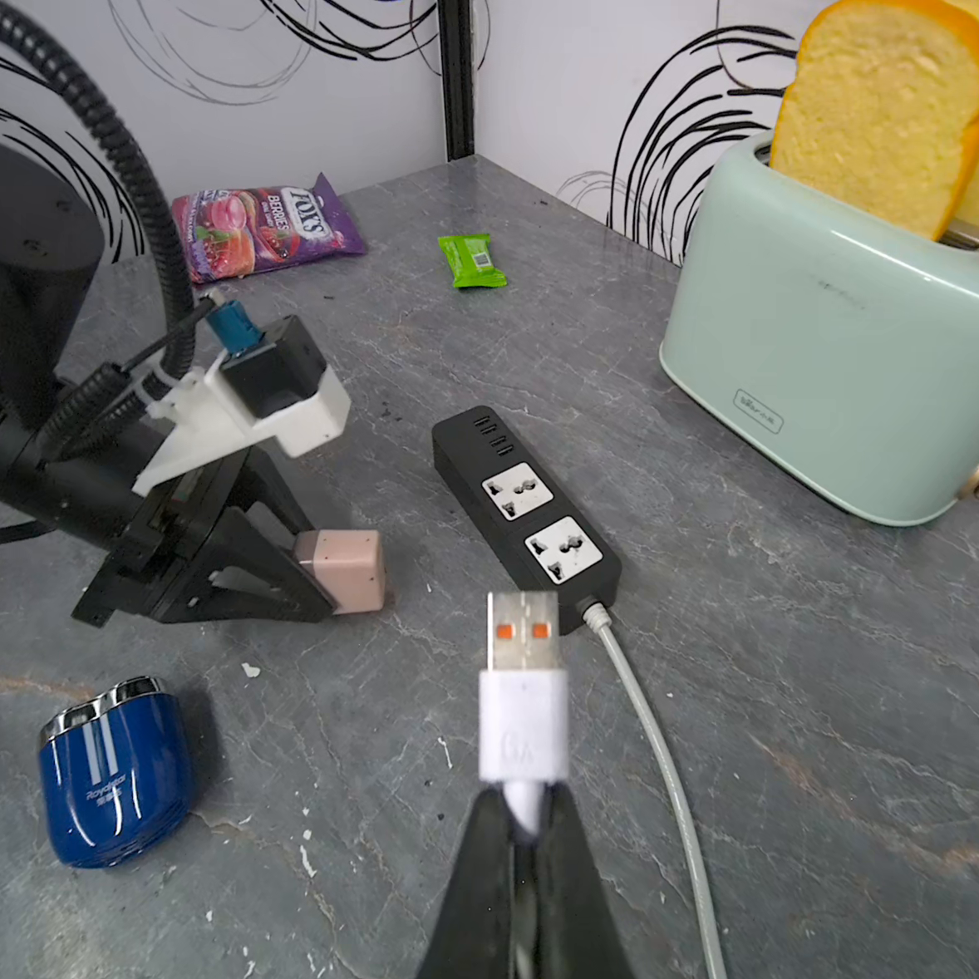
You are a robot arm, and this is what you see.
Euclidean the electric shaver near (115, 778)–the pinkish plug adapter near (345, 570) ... 13 centimetres
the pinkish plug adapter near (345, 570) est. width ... 4 centimetres
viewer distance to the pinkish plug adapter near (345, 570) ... 29 centimetres
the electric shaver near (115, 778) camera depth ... 24 centimetres
